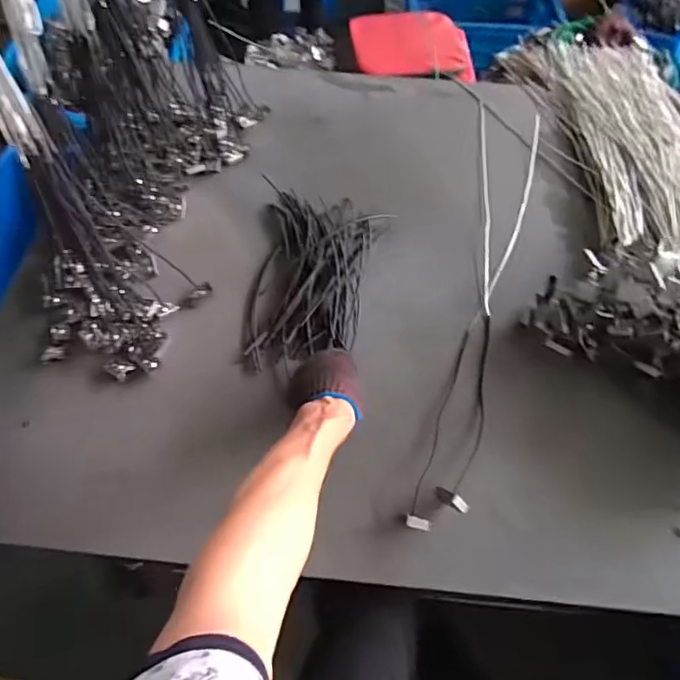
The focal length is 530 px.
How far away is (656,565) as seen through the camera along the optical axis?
69.8 centimetres

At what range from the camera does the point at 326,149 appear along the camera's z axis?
3.319 feet

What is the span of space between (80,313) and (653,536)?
80.8 centimetres

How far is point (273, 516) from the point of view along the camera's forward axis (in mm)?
445

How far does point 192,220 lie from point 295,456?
1.712 ft

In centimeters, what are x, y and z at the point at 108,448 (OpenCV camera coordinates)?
(-30.7, 14.3, 69.8)

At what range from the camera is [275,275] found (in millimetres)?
822

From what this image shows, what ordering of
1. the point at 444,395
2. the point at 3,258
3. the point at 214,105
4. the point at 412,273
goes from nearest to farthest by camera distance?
1. the point at 444,395
2. the point at 412,273
3. the point at 214,105
4. the point at 3,258

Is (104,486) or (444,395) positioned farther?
(444,395)

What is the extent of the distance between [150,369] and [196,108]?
1.716 ft

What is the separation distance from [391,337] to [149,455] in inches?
14.58

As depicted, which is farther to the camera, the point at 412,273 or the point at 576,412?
the point at 412,273

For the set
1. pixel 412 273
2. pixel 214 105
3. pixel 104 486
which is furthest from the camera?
pixel 214 105

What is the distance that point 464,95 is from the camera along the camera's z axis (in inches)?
45.37

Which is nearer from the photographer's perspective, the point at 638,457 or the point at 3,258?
the point at 638,457

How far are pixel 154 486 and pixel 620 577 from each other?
59.2 centimetres

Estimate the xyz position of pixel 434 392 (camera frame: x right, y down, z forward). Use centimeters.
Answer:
(12.7, 7.0, 75.1)

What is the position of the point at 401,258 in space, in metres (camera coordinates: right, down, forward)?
(0.097, -0.131, 0.854)

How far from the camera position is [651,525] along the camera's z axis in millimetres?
708

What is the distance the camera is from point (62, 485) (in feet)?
2.196

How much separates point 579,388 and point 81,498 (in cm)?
66.6

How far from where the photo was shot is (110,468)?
0.689 m

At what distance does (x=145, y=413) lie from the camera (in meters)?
0.717
